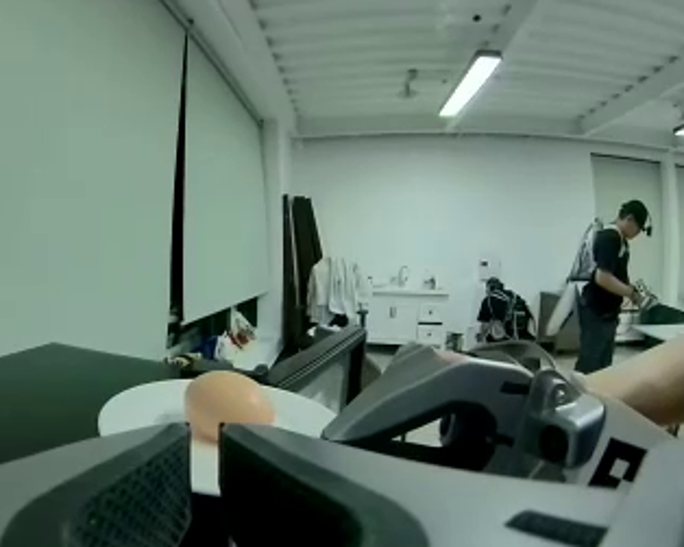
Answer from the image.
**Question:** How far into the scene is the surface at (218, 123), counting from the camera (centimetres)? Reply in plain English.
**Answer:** From the viewpoint of this photo, the surface at (218, 123) is 204.6 centimetres away.

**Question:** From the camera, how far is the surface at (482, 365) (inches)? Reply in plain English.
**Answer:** The depth of the surface at (482, 365) is 6.9 inches.

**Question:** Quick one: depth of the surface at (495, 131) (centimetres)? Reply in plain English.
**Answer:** The depth of the surface at (495, 131) is 427.5 centimetres.

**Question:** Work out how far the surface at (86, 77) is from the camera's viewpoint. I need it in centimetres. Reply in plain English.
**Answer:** Seen from the camera, the surface at (86, 77) lies at a depth of 78.5 centimetres.

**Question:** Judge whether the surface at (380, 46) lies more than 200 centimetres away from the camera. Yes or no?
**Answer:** yes

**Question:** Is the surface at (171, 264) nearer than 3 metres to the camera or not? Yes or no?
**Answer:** yes

